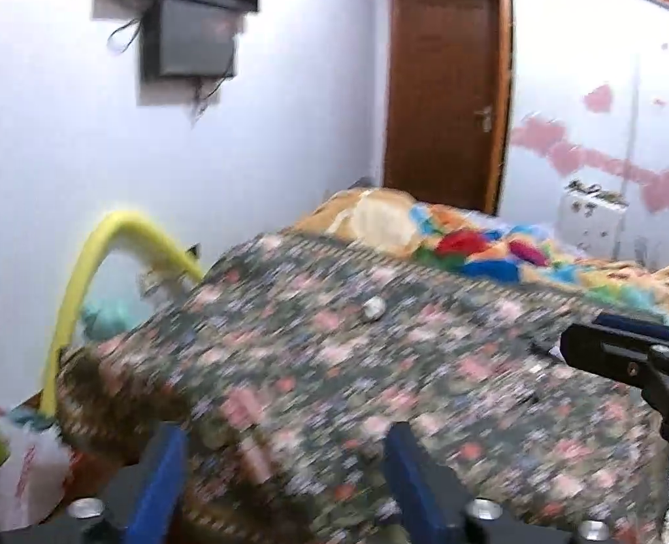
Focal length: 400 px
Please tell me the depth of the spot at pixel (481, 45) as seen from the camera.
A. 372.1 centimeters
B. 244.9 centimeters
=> B
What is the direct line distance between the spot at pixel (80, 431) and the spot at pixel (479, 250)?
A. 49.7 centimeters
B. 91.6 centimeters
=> B
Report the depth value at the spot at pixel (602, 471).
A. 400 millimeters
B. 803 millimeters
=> A
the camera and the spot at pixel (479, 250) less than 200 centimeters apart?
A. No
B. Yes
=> B
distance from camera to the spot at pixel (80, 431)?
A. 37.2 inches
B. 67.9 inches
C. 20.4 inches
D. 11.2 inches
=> C
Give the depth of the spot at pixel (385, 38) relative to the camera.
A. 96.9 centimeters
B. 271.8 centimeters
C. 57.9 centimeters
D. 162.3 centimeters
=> B
